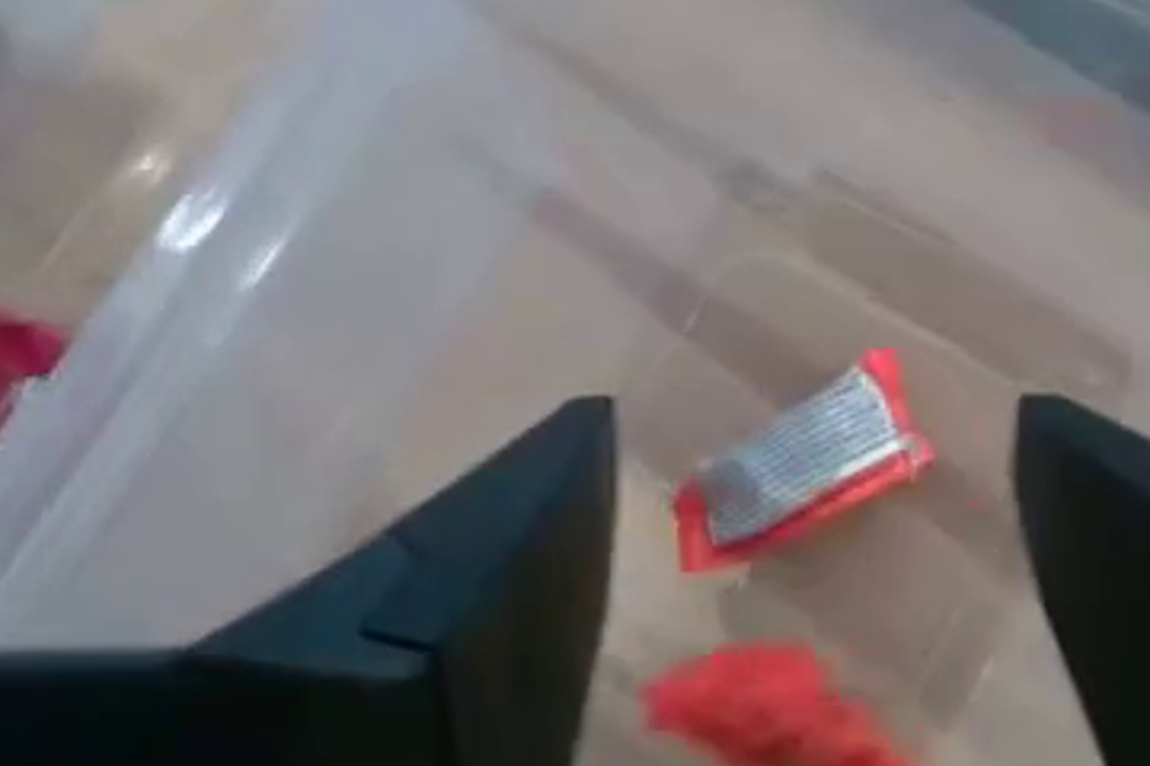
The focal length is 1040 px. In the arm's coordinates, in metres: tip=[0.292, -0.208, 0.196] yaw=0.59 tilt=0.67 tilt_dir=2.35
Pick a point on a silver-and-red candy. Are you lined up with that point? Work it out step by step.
Silver-and-red candy: at (803, 461)
Going straight down, the gripper lands at: (875, 530)
Gap right in the picture ≈ -0.020 m
Gap up in the picture ≈ 0.020 m
Picture right, in the arm's axes = (cos(yaw), sin(yaw)) = (cos(0.59), sin(0.59)) = (0.831, 0.556)
Picture up, in the arm's axes = (-sin(yaw), cos(yaw)) = (-0.556, 0.831)
Move = gap right · picture right + gap up · picture up = -0.020 · (0.831, 0.556) + 0.020 · (-0.556, 0.831) = (-0.028, 0.005) m
New position = tip + move = (0.292, -0.208) + (-0.028, 0.005) = (0.264, -0.203) m
Distance to move = √((-0.028)² + 0.005²) = 0.028 m
Lined up (within 0.02 m)? 0.028 ≥ 0.02, so no
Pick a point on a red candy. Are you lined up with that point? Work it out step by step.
Red candy: at (761, 722)
Going straight down, the gripper lands at: (875, 530)
Gap right in the picture ≈ -0.033 m
Gap up in the picture ≈ -0.051 m
Picture right, in the arm's axes = (cos(yaw), sin(yaw)) = (cos(0.59), sin(0.59)) = (0.831, 0.556)
Picture up, in the arm's axes = (-sin(yaw), cos(yaw)) = (-0.556, 0.831)
Move = gap right · picture right + gap up · picture up = -0.033 · (0.831, 0.556) + (-0.051) · (-0.556, 0.831) = (0.001, -0.061) m
New position = tip + move = (0.292, -0.208) + (0.001, -0.061) = (0.293, -0.269) m
Distance to move = √(0.001² + (-0.061)²) = 0.061 m
Lined up (within 0.02 m)? 0.061 ≥ 0.02, so no
